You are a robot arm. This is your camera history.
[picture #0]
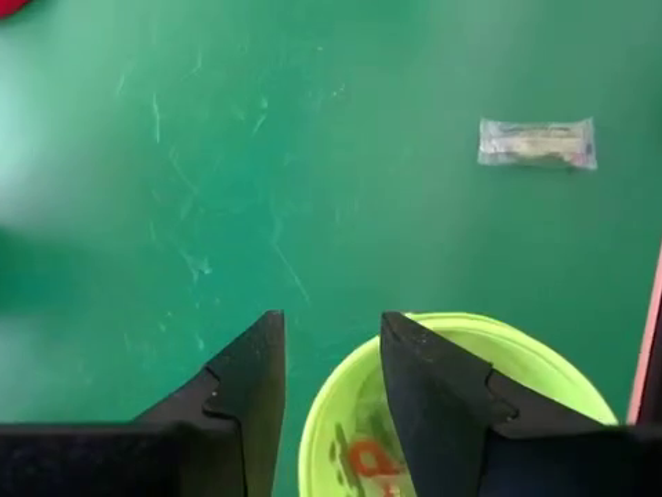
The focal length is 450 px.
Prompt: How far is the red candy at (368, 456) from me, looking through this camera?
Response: 28.7 cm

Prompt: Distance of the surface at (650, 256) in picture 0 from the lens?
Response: 32.4 cm

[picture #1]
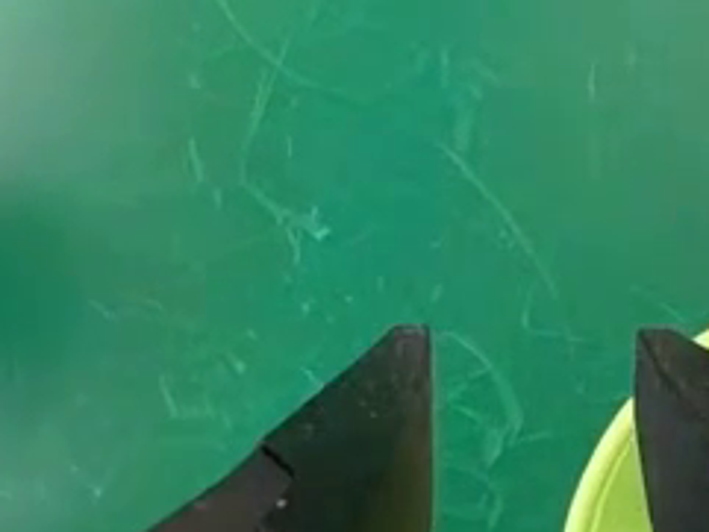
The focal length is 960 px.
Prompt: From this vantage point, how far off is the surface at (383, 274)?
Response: 34.5 cm

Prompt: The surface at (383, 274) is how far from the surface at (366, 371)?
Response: 25.1 cm

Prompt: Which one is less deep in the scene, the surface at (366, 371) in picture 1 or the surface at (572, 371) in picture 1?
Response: The surface at (366, 371) in picture 1

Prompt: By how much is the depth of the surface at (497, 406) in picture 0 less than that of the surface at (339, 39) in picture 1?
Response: 29.0 cm

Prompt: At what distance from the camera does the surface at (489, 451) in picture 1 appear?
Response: 32.8 cm

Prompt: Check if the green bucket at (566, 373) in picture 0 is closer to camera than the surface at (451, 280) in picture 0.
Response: Yes

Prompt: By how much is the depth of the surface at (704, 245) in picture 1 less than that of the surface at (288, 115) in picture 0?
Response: 5.9 cm

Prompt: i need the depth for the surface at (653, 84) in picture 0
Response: 34.2 cm

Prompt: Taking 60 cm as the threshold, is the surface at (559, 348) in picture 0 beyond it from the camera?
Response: No

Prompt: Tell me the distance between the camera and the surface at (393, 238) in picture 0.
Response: 34.2 cm

